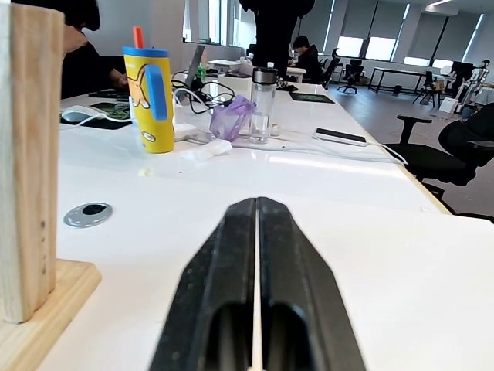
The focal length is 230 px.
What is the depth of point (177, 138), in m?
0.536
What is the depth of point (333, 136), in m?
0.620
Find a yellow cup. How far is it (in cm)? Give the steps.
Pixel: (147, 65)
Edges: (133, 101), (172, 95)
Apparent size = sqrt((172 - 133)**2 + (101 - 95)**2) = 39 px
True size ~ 7.4 cm
Distance = focal length * true size / apparent size = 230 * 7.4 / 39 = 43.6 cm
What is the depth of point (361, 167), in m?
0.485
